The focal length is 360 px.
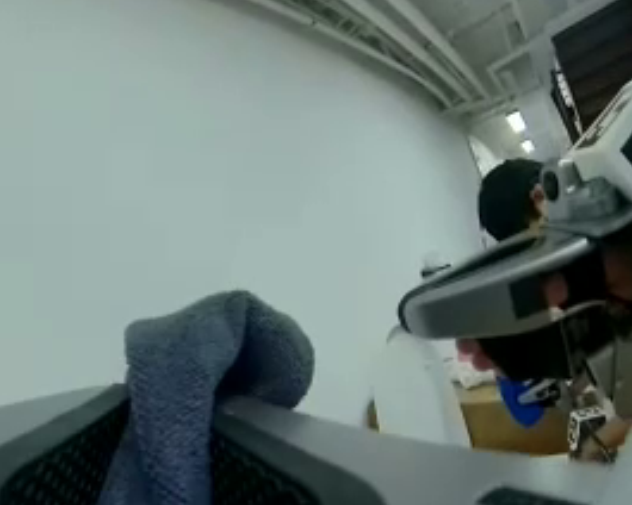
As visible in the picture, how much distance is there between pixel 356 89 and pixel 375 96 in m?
0.288

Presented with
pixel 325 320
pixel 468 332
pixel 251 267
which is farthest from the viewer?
pixel 325 320

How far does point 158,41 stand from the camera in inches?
41.30

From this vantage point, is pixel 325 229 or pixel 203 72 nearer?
pixel 203 72

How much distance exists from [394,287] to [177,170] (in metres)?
1.299

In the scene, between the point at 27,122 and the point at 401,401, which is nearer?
the point at 27,122

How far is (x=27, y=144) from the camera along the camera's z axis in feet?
2.037

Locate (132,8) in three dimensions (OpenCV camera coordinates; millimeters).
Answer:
(-569, -878, 985)

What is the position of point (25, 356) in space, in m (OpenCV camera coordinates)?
(-0.555, 0.235, 0.551)

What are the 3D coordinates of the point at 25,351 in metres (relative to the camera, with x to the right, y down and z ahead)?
(-0.557, 0.225, 0.553)

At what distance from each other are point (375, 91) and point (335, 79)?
61.1cm

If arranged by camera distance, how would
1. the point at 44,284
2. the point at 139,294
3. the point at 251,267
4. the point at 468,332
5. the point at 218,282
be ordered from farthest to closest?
the point at 251,267
the point at 218,282
the point at 139,294
the point at 44,284
the point at 468,332

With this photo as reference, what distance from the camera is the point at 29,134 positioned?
0.628m

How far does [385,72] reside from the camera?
9.771ft

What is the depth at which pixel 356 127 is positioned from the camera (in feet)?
6.900

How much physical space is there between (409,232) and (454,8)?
2.008 m

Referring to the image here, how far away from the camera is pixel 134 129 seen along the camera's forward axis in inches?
35.08

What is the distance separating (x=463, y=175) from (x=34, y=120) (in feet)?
13.434

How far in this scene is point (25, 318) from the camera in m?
0.564

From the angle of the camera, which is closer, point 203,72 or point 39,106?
point 39,106

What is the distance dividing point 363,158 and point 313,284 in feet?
3.111

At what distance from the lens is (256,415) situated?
97 mm

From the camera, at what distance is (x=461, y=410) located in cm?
128.3
